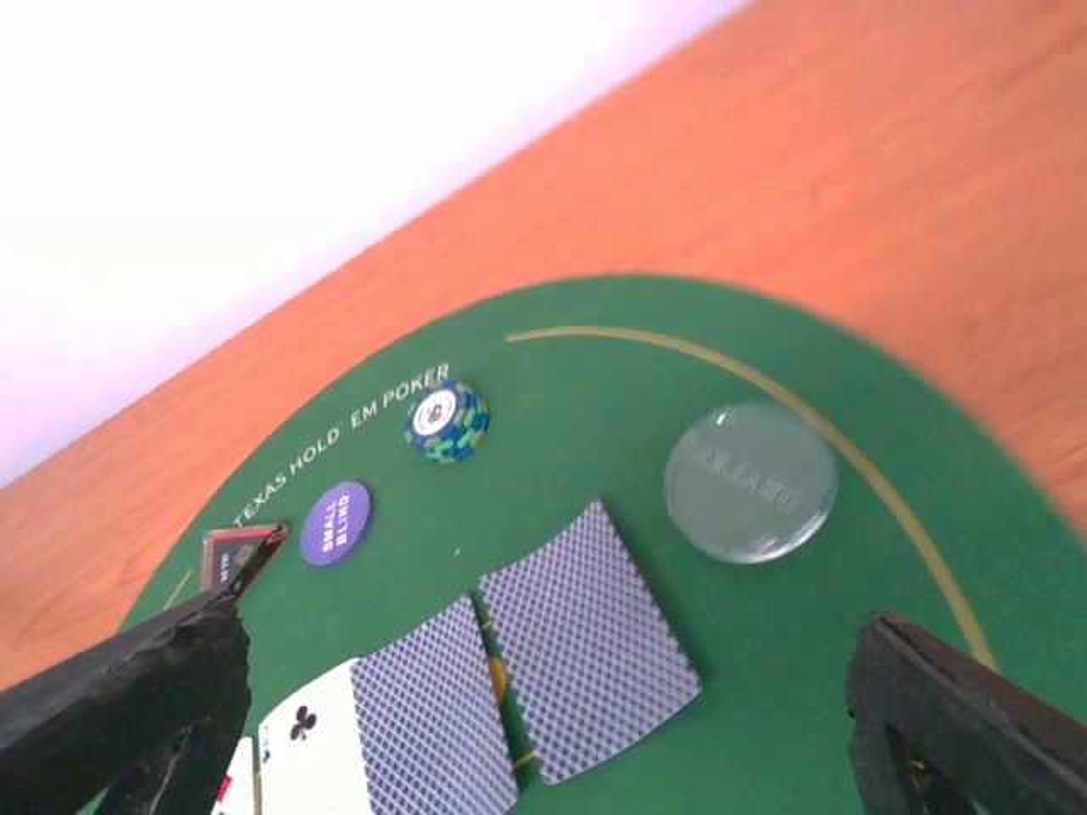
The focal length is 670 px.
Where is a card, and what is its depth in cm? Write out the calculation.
Position in the image: (598, 666)
Opposite edges: (510, 680), (654, 600)
Size in pixels = √((654 - 510)² + (680 - 600)²) = 165 px
Physical size ≈ 6.1 cm
Distance from the camera = focal length · physical size / size in pixels = 670 · 6.1 / 165 = 24.8 cm
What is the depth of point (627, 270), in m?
0.34
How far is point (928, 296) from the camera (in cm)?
24.9
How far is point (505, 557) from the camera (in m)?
0.28
